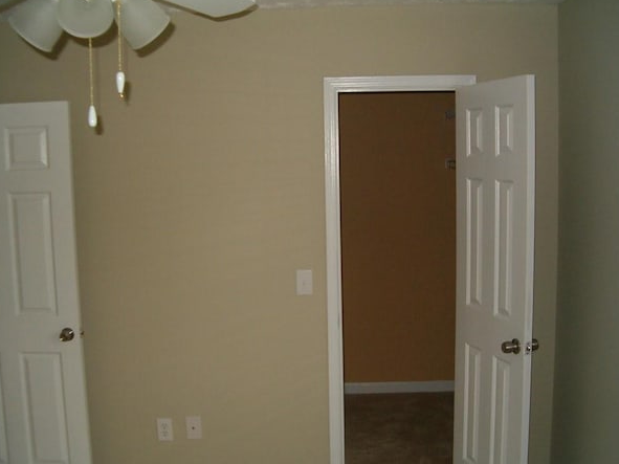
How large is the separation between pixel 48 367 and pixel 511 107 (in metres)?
2.52

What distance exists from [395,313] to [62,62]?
108 inches

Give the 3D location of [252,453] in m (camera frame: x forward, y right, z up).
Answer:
(2.71, -0.30, -1.17)

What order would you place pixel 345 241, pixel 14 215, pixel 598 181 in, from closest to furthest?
pixel 598 181 < pixel 14 215 < pixel 345 241

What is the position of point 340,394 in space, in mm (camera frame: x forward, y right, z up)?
(2660, 163, -843)

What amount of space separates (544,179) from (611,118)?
0.54 m

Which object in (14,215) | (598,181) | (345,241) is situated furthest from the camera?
(345,241)

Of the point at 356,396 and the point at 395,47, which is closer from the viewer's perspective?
the point at 395,47

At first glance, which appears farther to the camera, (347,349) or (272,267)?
(347,349)

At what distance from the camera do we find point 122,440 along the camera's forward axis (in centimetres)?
273

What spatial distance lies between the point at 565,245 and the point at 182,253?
6.21 feet

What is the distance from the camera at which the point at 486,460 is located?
94.1 inches

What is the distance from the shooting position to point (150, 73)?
2564 millimetres

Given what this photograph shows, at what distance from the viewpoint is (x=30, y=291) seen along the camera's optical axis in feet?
8.49

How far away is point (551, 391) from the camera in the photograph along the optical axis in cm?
264

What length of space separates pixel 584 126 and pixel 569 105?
0.20m

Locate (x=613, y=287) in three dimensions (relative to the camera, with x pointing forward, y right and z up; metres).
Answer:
(2.04, 1.21, -0.22)

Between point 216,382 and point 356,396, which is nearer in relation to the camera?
point 216,382

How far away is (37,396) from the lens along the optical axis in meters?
2.64

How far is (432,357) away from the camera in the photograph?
396cm

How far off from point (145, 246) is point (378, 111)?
2.03m

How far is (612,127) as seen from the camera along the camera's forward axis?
204cm

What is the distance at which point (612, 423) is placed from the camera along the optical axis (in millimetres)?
2058
